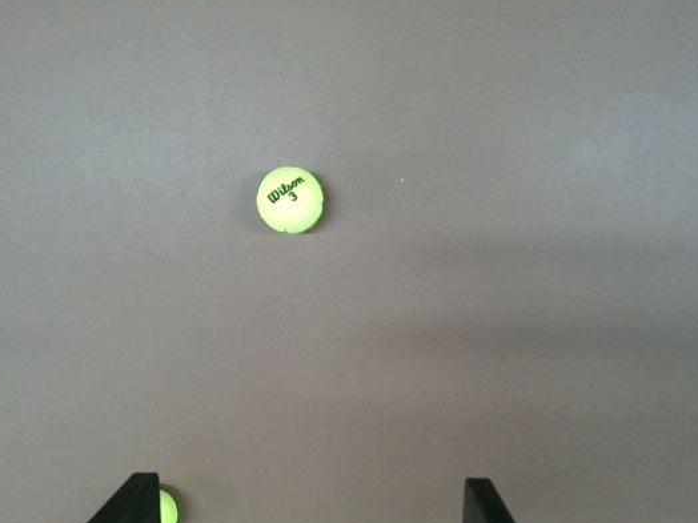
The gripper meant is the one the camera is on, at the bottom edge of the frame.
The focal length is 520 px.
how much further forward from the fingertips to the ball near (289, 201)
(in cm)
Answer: 36.5 cm.
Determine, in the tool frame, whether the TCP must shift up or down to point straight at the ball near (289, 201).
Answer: The gripper should go up.
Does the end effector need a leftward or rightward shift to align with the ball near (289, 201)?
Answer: I'd say left.
